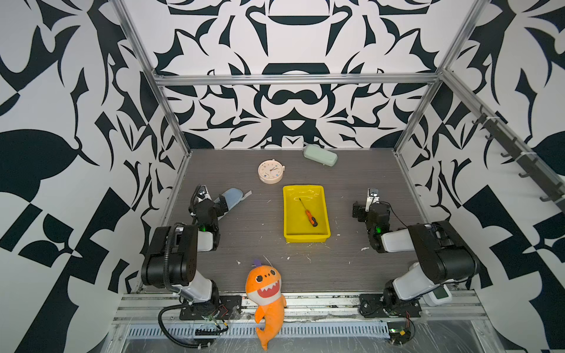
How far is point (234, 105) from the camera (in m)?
1.075
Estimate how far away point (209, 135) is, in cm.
120.3
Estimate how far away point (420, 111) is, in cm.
106.1
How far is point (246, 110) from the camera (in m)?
1.101
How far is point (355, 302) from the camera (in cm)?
76.4
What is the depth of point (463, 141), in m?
0.833
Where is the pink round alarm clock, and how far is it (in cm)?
(270, 171), 110.7 cm
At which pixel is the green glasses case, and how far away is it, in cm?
(327, 158), 116.8 cm
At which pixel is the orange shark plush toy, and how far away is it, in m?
(263, 284), 0.715 m
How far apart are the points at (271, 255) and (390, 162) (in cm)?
81.7
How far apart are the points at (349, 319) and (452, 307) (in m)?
0.361
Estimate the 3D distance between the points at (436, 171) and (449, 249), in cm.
60.6
